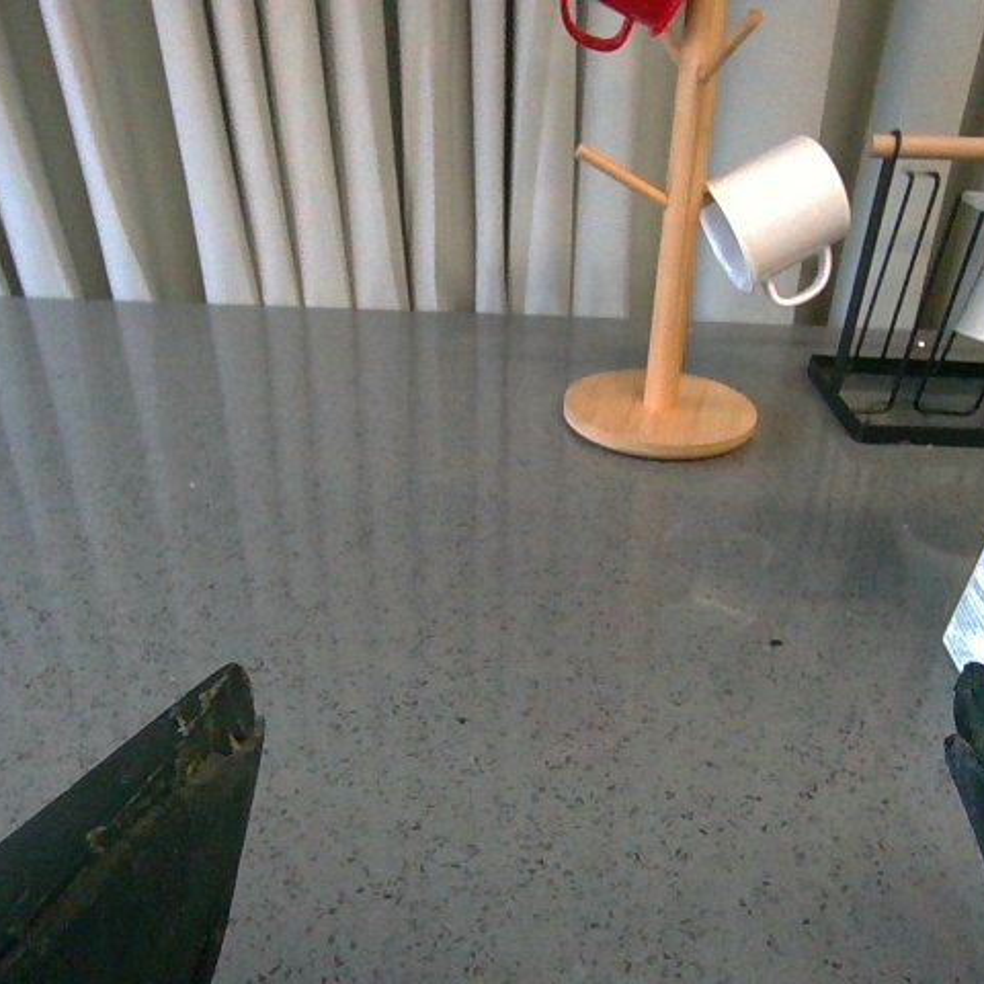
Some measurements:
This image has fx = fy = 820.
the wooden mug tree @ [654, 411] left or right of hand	right
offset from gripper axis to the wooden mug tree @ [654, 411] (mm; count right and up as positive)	[79, -139]
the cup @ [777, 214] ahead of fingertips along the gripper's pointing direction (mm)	390
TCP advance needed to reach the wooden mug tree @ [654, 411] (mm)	402
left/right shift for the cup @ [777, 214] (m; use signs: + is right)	0.135
